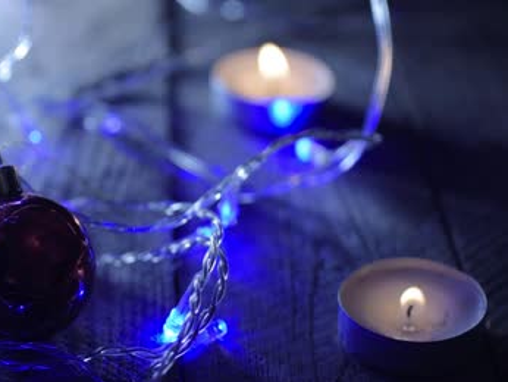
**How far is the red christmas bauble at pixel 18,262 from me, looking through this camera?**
33.1 centimetres.

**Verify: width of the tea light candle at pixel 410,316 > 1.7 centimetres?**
Yes.

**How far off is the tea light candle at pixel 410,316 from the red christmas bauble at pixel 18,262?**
10.5 centimetres.

